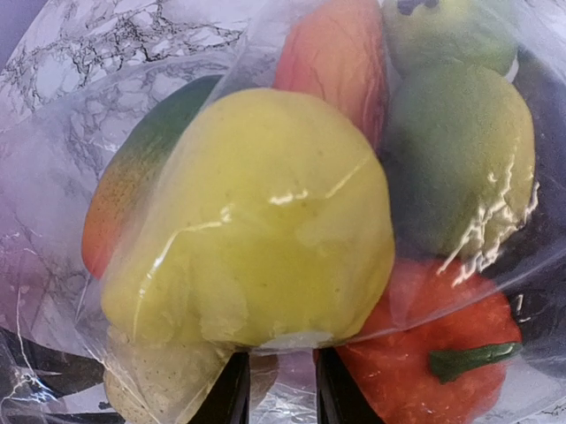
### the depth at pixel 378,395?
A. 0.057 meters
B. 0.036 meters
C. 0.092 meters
C

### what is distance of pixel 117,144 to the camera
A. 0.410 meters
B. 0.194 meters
B

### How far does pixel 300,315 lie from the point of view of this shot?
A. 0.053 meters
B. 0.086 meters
B

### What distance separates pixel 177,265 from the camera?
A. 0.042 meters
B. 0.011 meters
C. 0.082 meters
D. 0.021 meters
C

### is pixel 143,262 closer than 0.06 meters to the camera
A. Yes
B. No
B

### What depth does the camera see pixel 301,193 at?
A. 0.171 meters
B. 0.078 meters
B

